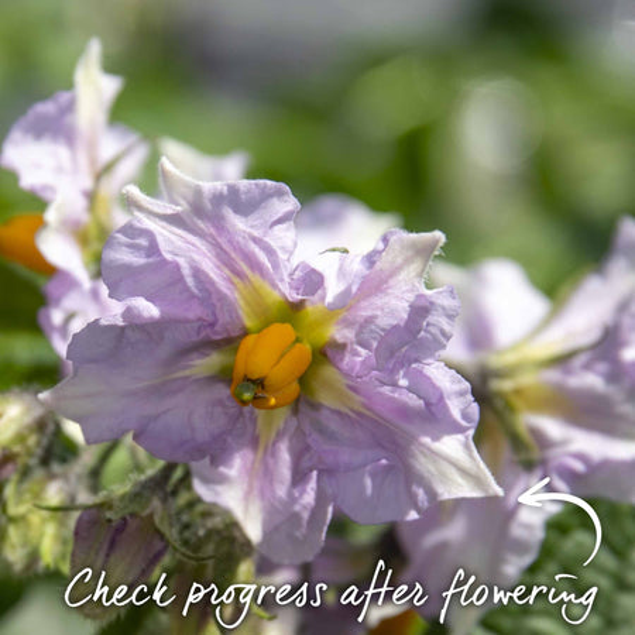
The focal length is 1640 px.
the yellow anther cone at [270, 367] depth value (mm)	126
the flower bud at [112, 556] camera depth (mm)	129
the yellow anther cone at [270, 367]–the flower bud at [112, 556] distance (mm)	20
the purple flower at [274, 364] z distance from camera (mm)	127
sensor-to-pale lilac petal at [400, 446] distance (mm)	126
distance from camera to point [40, 433] (mm)	140
point [216, 464] depth (mm)	127
point [587, 364] range from camera (mm)	150
